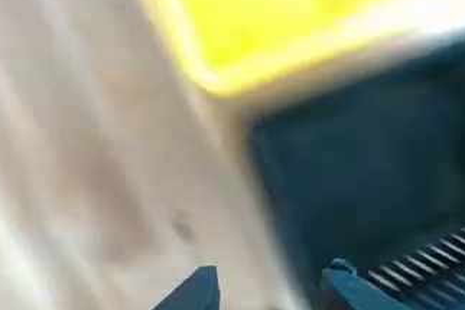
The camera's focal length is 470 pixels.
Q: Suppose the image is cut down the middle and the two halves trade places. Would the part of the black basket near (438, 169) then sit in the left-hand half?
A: yes
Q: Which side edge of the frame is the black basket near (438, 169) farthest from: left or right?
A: left
